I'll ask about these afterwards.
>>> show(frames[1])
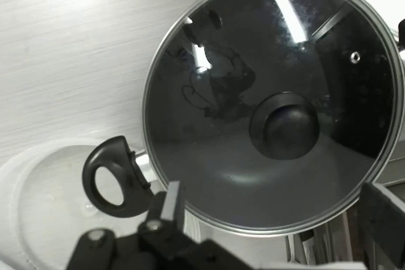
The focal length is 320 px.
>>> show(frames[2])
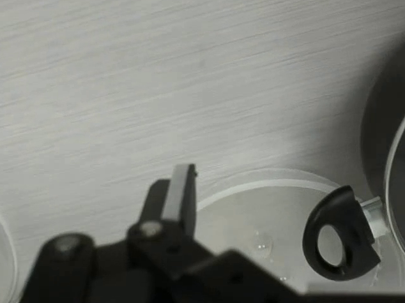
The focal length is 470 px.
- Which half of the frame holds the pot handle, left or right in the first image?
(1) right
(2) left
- 2
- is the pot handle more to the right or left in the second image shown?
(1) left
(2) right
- 2
